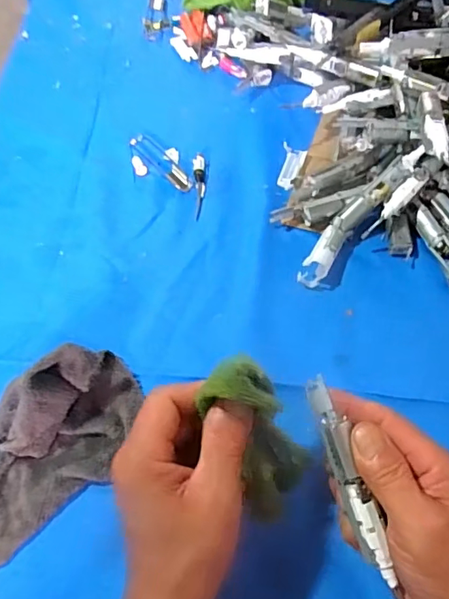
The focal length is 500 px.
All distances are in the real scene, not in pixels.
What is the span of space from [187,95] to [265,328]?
0.980 ft

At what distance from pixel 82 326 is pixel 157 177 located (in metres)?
0.169

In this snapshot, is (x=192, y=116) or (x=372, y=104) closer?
(x=372, y=104)

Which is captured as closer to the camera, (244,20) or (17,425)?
(17,425)

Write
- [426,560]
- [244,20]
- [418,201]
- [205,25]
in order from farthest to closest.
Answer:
[205,25] → [244,20] → [418,201] → [426,560]

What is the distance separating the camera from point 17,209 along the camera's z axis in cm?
48.8

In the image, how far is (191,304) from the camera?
42.6 cm

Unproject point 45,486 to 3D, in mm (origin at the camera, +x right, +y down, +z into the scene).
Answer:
(-121, 128, 344)

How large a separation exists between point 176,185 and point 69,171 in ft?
0.352

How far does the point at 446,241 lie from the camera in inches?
16.40

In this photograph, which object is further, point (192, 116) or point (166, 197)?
point (192, 116)

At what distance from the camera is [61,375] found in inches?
14.35

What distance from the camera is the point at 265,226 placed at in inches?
18.03

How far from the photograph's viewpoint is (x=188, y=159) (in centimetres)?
50.9

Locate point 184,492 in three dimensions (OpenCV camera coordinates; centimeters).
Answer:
(-2.1, 10.4, 26.5)

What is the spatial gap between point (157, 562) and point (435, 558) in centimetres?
14.0

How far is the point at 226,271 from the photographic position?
440 millimetres

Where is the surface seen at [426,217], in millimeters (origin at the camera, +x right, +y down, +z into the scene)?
(177, -72, 431)

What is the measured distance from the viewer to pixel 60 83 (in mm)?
574

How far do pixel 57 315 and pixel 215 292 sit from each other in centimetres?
13.3

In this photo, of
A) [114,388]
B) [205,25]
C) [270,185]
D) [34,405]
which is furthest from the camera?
[205,25]

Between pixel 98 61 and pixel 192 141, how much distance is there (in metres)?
0.170

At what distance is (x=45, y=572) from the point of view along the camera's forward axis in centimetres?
32.9
